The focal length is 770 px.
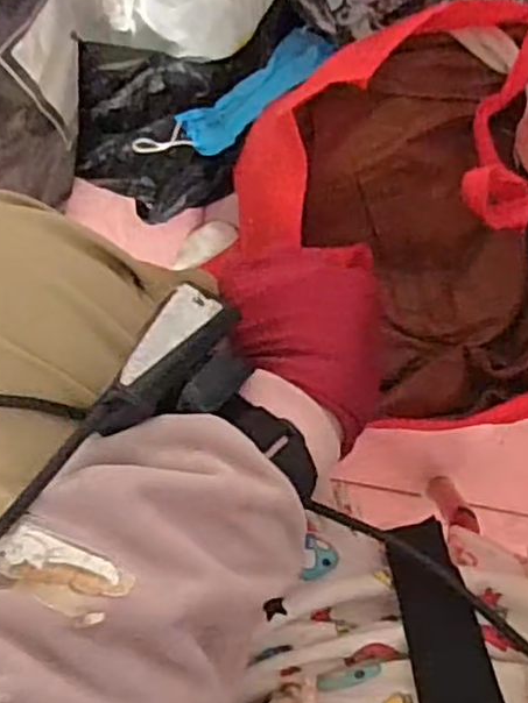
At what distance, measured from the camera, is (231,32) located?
27.00 inches

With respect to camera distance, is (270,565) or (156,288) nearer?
(270,565)

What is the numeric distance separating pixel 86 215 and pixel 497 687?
59.3 centimetres

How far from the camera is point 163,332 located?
29.8 centimetres

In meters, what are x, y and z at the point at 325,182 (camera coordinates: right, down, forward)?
(0.038, -0.105, 0.476)

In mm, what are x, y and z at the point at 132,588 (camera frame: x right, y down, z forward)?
(-40, 71, 238)

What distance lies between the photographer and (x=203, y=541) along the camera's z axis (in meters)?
0.267

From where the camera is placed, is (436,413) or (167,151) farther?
(167,151)

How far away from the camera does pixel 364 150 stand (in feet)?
1.520

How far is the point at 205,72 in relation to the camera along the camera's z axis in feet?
2.345

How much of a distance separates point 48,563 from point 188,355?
0.299 ft

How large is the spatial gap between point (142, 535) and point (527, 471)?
21.45 inches

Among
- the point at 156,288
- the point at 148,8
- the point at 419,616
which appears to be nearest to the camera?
the point at 419,616

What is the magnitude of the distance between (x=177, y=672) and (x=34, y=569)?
55mm

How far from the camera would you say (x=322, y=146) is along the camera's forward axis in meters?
0.467

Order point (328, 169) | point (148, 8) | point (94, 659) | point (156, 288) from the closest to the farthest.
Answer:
point (94, 659) → point (328, 169) → point (156, 288) → point (148, 8)

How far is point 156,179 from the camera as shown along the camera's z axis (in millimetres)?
724

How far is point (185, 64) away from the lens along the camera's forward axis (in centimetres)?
71.4

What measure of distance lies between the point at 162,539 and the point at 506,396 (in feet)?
0.951

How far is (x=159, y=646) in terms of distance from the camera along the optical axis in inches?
9.50

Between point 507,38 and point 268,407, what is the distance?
285mm

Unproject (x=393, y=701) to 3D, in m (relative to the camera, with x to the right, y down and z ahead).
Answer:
(0.050, 0.135, 0.303)

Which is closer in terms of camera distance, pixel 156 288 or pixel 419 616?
pixel 419 616
